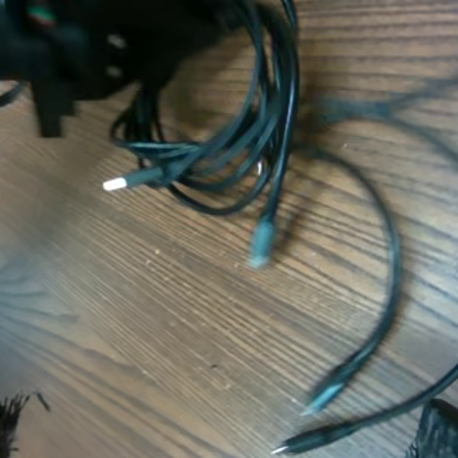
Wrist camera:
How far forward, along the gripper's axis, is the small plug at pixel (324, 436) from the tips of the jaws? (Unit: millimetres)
It's 96 mm.

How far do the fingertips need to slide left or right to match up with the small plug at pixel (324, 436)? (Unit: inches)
That's 2.0 in to the right.

